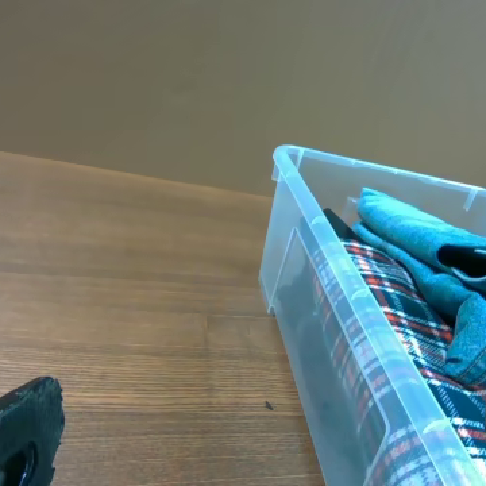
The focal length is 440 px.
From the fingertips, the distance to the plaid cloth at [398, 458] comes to 10.9 cm.
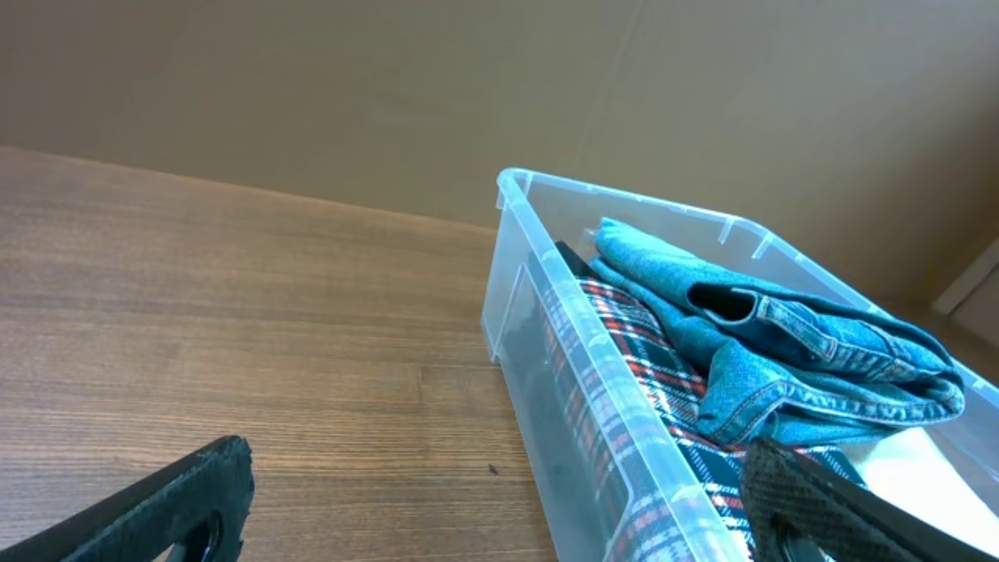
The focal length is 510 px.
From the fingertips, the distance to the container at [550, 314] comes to 18.1 cm.
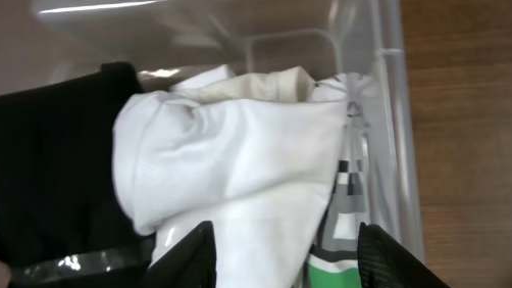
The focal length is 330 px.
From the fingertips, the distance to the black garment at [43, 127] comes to 17.6 cm.
